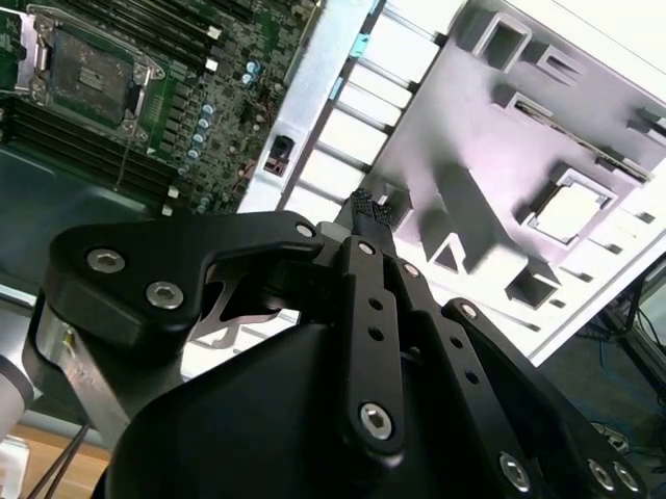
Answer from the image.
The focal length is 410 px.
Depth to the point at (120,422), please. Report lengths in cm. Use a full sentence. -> Measured from the camera, the point at (120,422) is 6.5 centimetres away.
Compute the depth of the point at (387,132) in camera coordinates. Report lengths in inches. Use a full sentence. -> The depth of the point at (387,132) is 14.1 inches.
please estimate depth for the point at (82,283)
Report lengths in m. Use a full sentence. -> From where the picture was taken, the point at (82,283) is about 0.068 metres away.
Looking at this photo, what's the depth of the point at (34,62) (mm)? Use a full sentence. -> Measured from the camera, the point at (34,62) is 310 millimetres away.
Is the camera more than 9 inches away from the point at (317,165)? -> Yep.
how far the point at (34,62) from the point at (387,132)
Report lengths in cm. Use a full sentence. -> The estimated distance from the point at (387,132) to the point at (34,62) is 28.1 centimetres.
